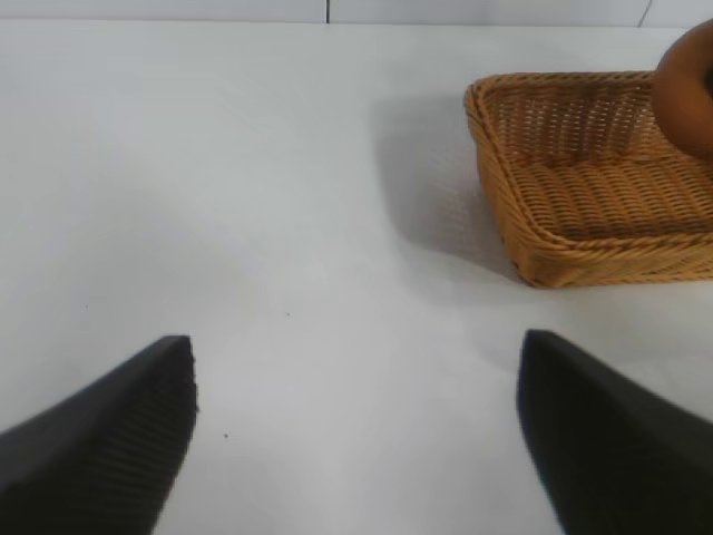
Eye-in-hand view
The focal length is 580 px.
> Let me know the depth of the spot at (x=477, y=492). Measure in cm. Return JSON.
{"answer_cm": 35.7}
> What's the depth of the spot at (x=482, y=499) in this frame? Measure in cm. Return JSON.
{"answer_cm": 35.4}
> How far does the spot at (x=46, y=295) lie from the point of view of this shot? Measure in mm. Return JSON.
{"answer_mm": 419}
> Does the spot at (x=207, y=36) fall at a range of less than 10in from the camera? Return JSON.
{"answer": false}
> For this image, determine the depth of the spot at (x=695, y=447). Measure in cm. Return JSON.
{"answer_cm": 7.3}
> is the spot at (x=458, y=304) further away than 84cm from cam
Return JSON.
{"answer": false}
